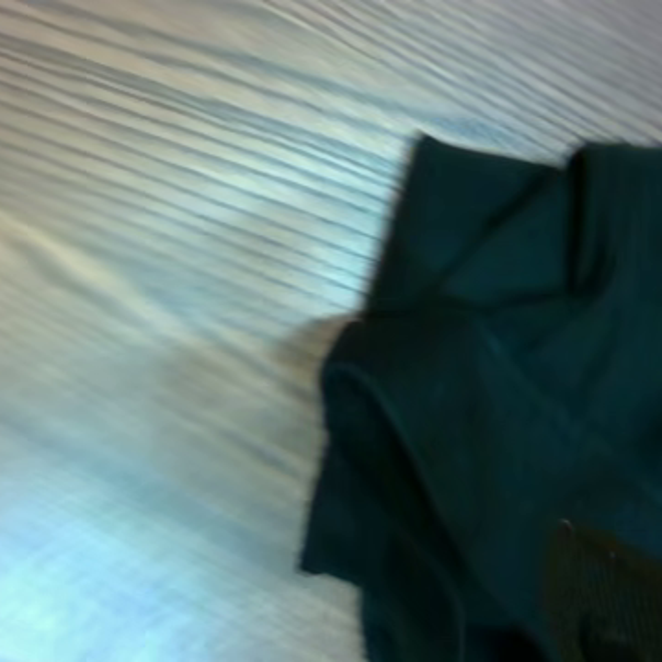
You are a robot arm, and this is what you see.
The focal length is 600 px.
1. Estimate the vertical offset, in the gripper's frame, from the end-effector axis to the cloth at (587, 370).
45 millimetres down.
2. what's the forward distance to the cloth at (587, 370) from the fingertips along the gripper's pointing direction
142 millimetres.
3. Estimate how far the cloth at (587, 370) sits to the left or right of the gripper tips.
134 millimetres right.
